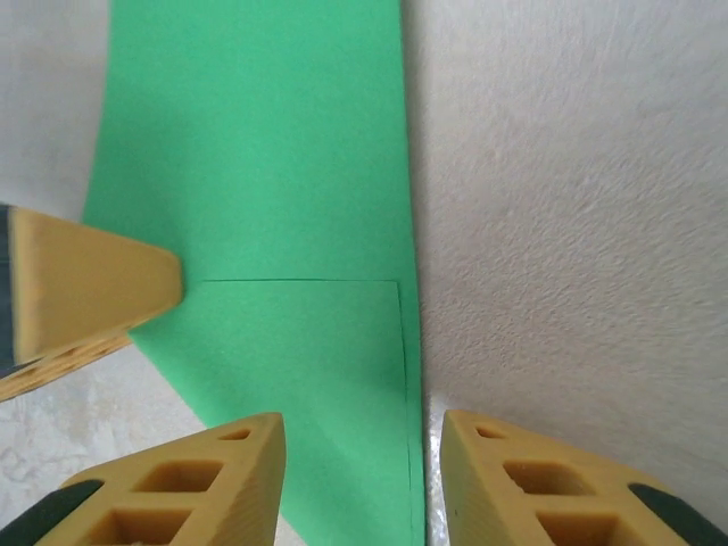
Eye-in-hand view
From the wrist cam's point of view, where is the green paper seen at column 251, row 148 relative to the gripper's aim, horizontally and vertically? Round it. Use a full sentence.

In the plane perpendicular to the gripper's axis, the tool must move to align with the green paper seen at column 251, row 148 by 3 cm left and 5 cm up.

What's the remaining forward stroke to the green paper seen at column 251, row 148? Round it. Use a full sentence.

For the fingertips to be even with the green paper seen at column 251, row 148, the arm must advance 6 cm.

